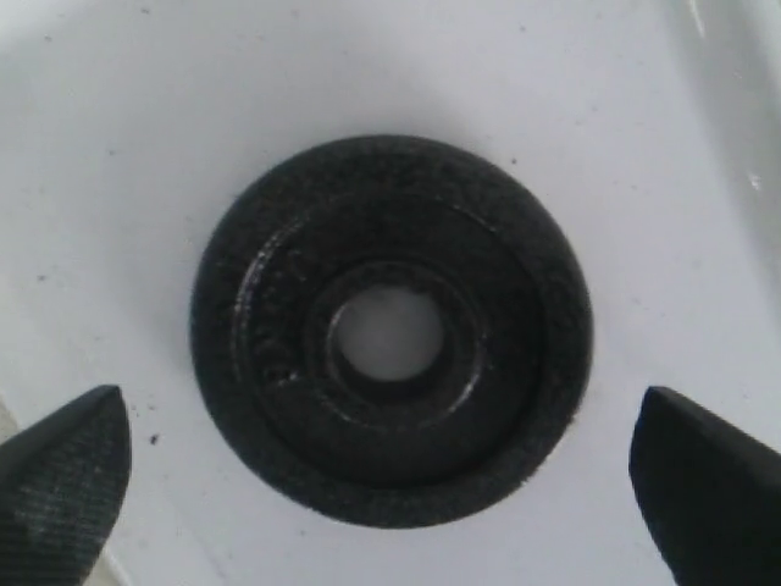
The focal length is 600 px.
(1) What would it take, sideways and vertically, for the arm to point at the black plate seen at (513,281)?
Solution: Roughly 29 mm right and 21 mm up.
